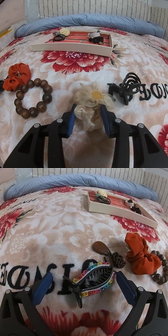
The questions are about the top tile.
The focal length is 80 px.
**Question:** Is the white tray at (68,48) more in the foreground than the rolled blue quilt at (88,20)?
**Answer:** Yes.

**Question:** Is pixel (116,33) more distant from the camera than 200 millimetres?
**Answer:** Yes.

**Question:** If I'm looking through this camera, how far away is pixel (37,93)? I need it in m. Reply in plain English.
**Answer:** Measured from the camera, pixel (37,93) is 0.15 metres away.

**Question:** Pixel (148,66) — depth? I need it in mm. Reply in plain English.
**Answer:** The camera sees pixel (148,66) at a depth of 208 millimetres.

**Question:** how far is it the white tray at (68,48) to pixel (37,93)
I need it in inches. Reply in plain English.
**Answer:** The distance of the white tray at (68,48) from pixel (37,93) is about 7 inches.

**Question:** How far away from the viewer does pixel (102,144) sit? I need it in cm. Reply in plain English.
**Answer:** Pixel (102,144) appears at a camera distance of 8 centimetres.

